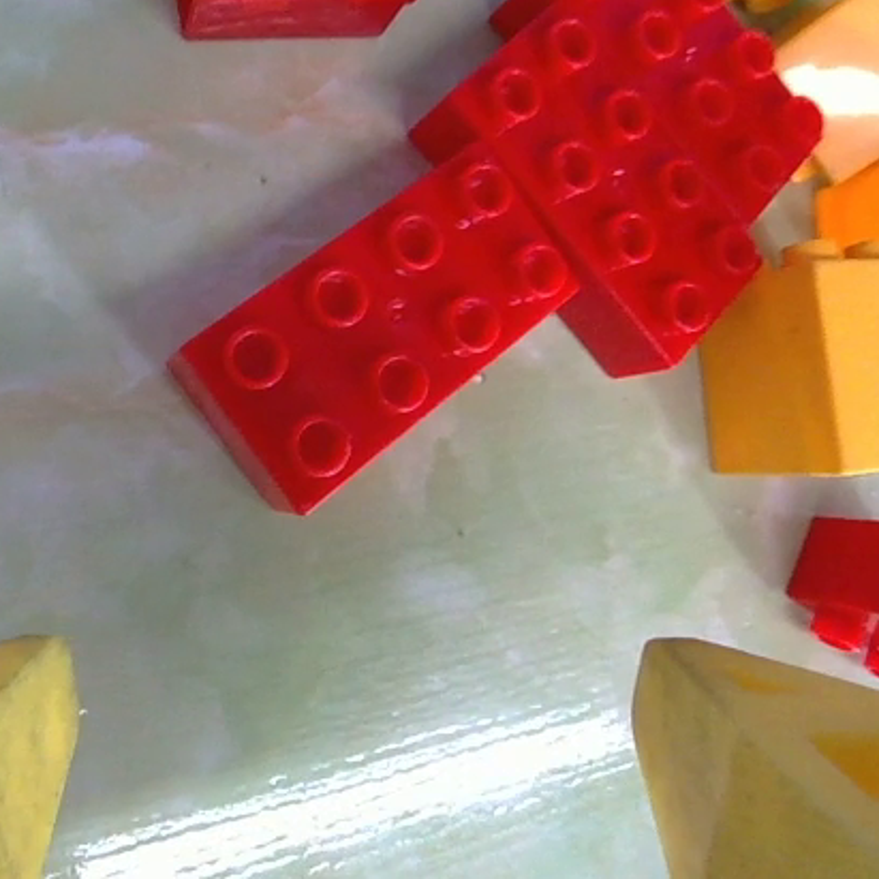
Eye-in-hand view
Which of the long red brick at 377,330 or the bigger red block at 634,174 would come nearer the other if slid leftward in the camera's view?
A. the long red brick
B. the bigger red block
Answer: B. the bigger red block
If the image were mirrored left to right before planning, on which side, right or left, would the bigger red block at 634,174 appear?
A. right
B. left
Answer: B. left
